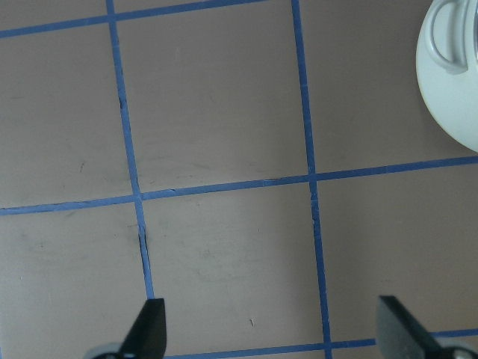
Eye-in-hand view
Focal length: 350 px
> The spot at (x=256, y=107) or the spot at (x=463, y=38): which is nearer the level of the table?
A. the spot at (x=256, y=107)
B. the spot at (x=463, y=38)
A
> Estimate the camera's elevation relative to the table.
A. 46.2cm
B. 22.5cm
A
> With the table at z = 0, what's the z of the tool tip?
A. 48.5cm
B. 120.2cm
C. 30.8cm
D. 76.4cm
C
